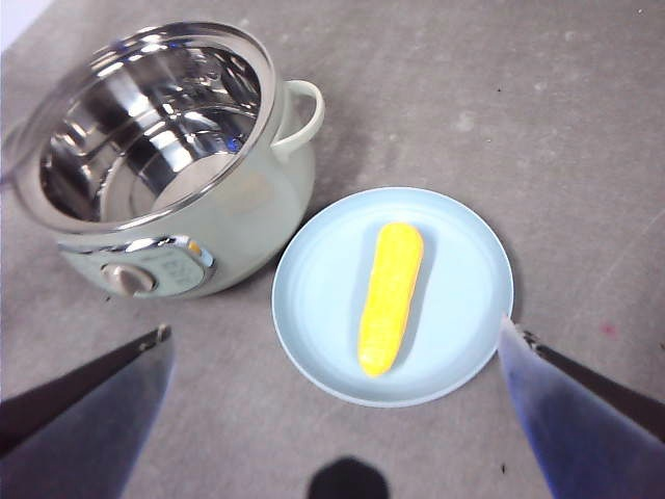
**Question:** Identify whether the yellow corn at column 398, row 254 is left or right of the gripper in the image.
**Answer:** right

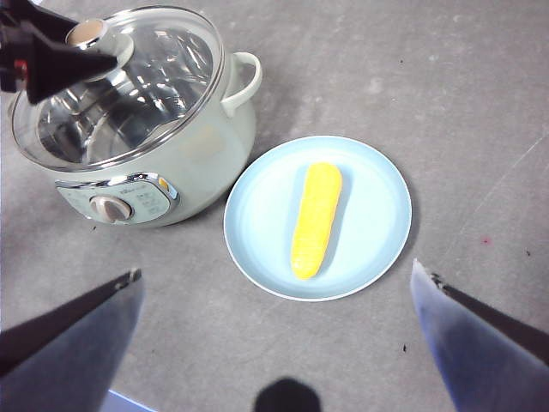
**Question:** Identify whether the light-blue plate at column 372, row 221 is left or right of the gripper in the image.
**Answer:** right

